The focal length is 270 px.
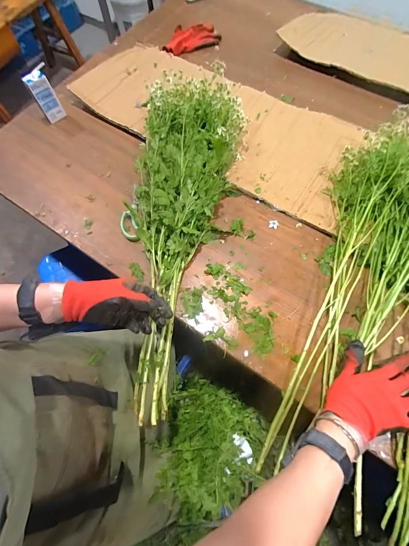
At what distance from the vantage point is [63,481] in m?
0.377

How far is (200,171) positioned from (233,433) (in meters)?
0.675

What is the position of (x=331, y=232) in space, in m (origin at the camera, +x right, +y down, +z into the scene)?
(0.278, -0.089, 0.585)

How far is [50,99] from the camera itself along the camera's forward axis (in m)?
0.774

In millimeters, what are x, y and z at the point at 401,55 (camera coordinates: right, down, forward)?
(634, -700, 861)

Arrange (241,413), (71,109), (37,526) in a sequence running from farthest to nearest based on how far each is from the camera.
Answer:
(71,109) → (241,413) → (37,526)

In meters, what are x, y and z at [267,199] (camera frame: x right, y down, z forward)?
(0.148, -0.173, 0.631)

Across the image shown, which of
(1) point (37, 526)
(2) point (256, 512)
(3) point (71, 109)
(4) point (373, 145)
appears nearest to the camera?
(2) point (256, 512)

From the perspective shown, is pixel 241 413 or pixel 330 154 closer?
pixel 330 154

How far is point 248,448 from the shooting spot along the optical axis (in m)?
0.708

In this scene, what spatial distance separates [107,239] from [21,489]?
47.5 centimetres

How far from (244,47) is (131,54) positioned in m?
0.373

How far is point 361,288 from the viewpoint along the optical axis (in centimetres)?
54.1

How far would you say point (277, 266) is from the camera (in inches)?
22.43

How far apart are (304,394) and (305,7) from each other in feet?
4.138

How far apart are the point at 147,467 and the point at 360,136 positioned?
93.5cm

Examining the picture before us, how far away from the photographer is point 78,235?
64.5 cm

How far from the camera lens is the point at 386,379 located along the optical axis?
0.410m

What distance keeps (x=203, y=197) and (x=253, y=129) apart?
0.300 metres

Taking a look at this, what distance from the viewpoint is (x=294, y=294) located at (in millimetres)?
546

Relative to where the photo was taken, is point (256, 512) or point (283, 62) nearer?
point (256, 512)

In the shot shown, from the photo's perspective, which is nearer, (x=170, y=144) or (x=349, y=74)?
(x=170, y=144)

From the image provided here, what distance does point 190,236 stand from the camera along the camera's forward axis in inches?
22.56
